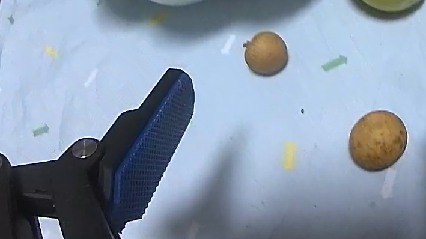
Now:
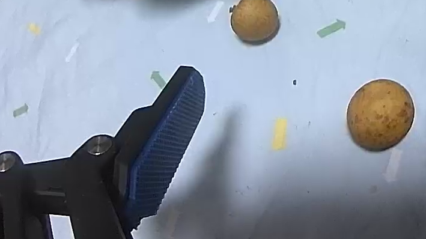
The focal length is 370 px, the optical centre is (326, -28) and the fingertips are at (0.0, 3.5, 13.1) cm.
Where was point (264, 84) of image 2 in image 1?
[275, 112]
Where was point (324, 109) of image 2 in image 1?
[329, 135]
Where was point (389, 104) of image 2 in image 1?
[386, 132]
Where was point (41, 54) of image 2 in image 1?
[59, 77]
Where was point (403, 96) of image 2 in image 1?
[398, 125]
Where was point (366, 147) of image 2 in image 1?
[366, 168]
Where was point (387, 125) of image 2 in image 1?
[384, 150]
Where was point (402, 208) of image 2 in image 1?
[397, 220]
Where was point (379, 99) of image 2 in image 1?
[377, 128]
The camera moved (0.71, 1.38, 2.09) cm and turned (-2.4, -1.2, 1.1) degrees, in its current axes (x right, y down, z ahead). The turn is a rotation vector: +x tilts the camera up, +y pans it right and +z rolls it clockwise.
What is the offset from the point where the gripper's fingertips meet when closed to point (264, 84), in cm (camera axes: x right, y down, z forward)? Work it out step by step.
In image 1: (275, 112)
Lens distortion: significant, but it mostly cancels in the depth
With the camera's turn undone = (275, 112) rotated by (2.4, 1.2, -1.1) degrees = (286, 95)
Shift in x = 286 − 264 = 22 px
Pixels from centre = 286 − 326 = -40 px
Depth = (focal length × move right − pixels from centre × move ahead) ÷ shift = (370 × 0.71 − (-40) × 2.09) ÷ 22 = (262.7 − (-83.6)) ÷ 22 = 346.3 ÷ 22 = 15.7 cm
Right of the camera ≈ -2.7 cm
Down from the camera ≈ 5.0 cm
Offset = (right, down, depth) − fingertips = (-2.7, 5.0, 15.7) − (0.0, 3.5, 13.1) = (-2.7, 1.5, 2.6) cm
Would the fingertips close on that exact spot? no
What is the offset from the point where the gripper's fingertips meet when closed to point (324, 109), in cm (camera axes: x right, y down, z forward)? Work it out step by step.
In image 1: (329, 135)
Lens distortion: significant, but it mostly cancels in the depth
With the camera's turn undone = (329, 135) rotated by (2.4, 1.2, -1.1) degrees = (340, 117)
Shift in x = 340 − 324 = 16 px
Pixels from centre = 340 − 326 = 14 px
Depth = (focal length × move right − pixels from centre × move ahead) ÷ shift = (370 × 0.71 − 14 × 2.09) ÷ 16 = (262.7 − 29.26) ÷ 16 = 233.44 ÷ 16 = 14.6 cm
Right of the camera ≈ -0.1 cm
Down from the camera ≈ 5.7 cm
Offset = (right, down, depth) − fingertips = (-0.1, 5.7, 14.6) − (0.0, 3.5, 13.1) = (-0.1, 2.2, 1.5) cm
Would the fingertips close on that exact spot? no
